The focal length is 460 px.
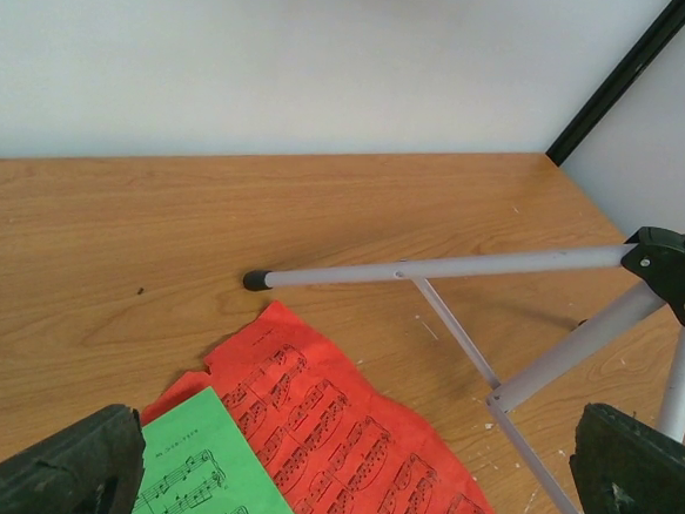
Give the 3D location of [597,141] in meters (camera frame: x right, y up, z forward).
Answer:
(0.466, 0.211, 0.830)

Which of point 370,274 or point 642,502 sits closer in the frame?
point 642,502

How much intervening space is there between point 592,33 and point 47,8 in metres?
0.69

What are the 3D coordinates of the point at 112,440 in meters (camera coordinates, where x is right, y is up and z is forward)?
(-0.042, -0.034, 0.084)

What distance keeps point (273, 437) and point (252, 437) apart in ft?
0.05

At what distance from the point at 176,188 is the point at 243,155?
104 millimetres

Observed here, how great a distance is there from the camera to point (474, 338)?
1.591 feet

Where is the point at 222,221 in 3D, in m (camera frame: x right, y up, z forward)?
(-0.121, 0.036, 0.470)

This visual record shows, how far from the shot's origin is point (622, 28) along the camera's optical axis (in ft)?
2.27

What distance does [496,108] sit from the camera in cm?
70.9

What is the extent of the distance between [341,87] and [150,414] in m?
0.41

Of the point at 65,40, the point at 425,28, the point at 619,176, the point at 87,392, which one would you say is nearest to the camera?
the point at 87,392

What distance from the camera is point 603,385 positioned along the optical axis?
0.51 m

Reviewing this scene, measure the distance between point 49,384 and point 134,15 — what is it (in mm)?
302

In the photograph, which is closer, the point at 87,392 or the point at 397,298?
the point at 87,392

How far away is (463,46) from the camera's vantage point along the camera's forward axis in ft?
1.90

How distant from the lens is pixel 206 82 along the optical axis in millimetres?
466

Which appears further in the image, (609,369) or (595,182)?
(595,182)

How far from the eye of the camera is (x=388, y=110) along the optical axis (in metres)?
0.61

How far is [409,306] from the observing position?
482mm

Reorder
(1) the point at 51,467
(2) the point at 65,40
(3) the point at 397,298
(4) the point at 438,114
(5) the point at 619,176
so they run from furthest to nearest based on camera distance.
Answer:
(5) the point at 619,176, (4) the point at 438,114, (3) the point at 397,298, (2) the point at 65,40, (1) the point at 51,467

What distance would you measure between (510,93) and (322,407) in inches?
22.16

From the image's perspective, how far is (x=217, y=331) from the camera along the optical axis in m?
0.39
